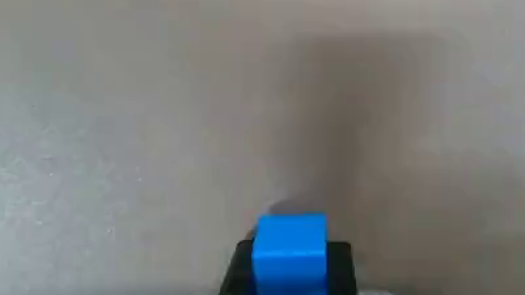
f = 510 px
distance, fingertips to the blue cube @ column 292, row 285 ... 3 cm.
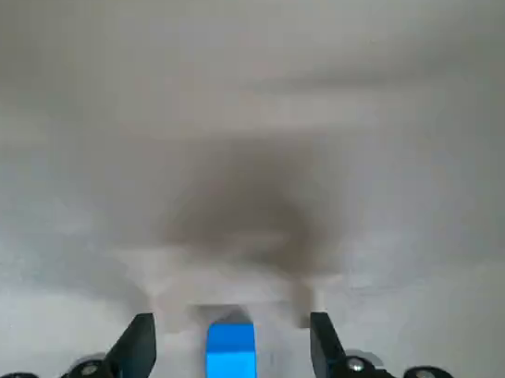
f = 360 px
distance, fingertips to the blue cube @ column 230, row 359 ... 2 cm.
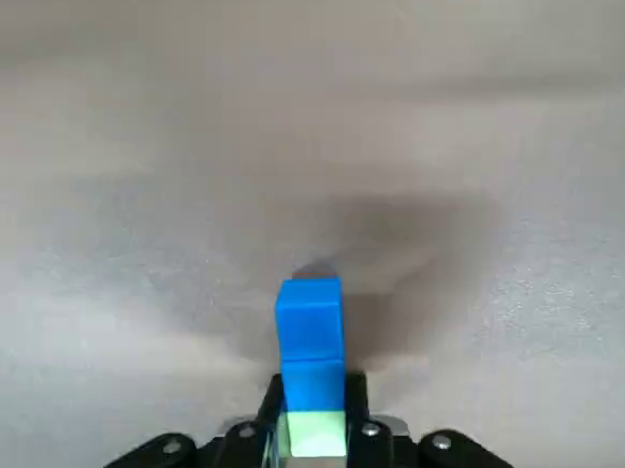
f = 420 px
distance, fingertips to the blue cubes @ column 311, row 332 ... 4 cm.
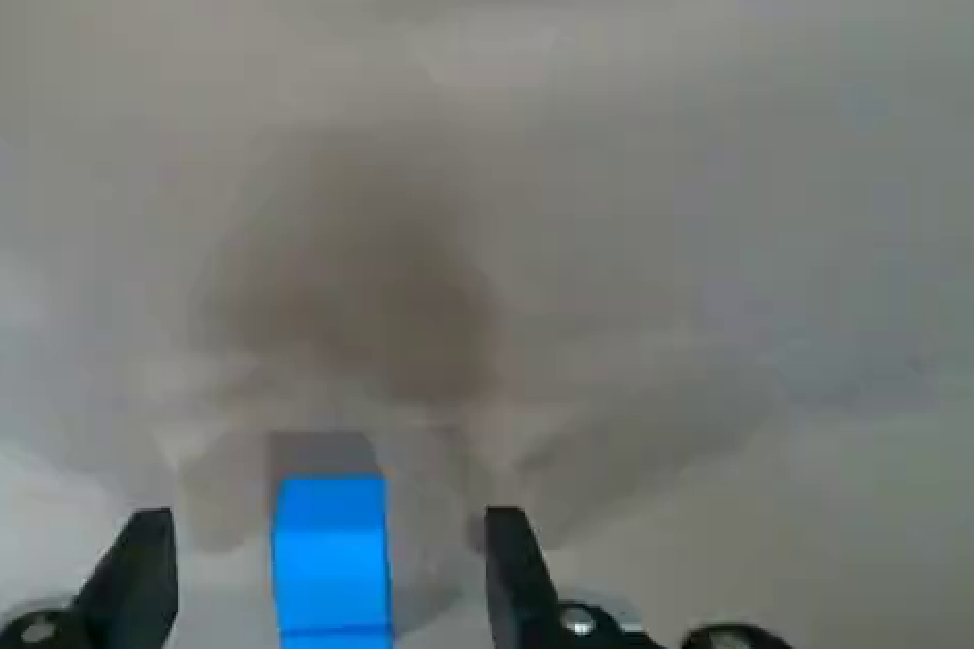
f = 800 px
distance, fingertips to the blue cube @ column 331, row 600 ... 2 cm.
